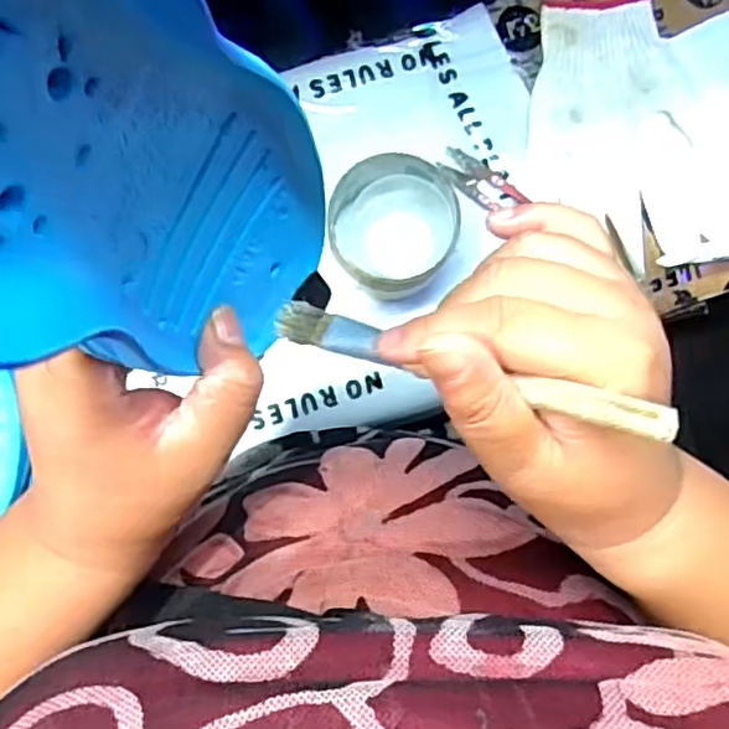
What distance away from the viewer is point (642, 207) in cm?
50.5

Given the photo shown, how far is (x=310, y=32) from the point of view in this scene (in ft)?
1.820

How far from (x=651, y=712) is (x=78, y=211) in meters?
0.198

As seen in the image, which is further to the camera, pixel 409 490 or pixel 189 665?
pixel 409 490

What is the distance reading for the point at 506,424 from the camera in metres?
0.220

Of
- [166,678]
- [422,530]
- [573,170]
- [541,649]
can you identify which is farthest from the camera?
[573,170]

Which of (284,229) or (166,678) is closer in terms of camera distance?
(166,678)

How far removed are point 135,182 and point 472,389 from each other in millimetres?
108

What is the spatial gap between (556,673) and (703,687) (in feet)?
0.141

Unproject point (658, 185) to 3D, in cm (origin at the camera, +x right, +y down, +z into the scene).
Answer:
(20.3, -12.4, 50.2)

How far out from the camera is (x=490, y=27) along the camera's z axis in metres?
0.514

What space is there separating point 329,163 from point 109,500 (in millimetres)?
313

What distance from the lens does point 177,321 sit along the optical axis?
23.5 centimetres

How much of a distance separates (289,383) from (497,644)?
29.3 cm

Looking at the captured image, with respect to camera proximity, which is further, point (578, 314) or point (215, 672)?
point (578, 314)

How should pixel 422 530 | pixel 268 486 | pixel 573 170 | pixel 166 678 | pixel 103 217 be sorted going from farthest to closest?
pixel 573 170
pixel 268 486
pixel 422 530
pixel 166 678
pixel 103 217

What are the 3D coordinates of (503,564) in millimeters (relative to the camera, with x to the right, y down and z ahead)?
(59, 84, 306)

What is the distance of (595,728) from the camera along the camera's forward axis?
0.637ft

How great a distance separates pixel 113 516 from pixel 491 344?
0.462ft

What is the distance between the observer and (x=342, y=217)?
0.474m

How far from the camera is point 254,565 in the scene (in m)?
0.314

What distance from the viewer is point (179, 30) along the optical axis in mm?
147

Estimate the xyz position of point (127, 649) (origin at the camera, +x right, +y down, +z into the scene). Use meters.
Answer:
(-0.069, 0.083, 0.212)
